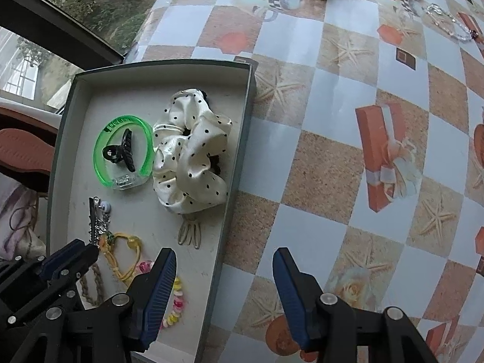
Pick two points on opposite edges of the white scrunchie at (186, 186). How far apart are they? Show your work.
Physical size ≈ 10.3 cm
Edge pixels: (191, 212), (193, 88)
Size in pixels = √((193 - 191)² + (212 - 88)²) = 124 px
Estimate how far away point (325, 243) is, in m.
0.187
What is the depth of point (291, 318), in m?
0.083
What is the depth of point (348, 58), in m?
0.180
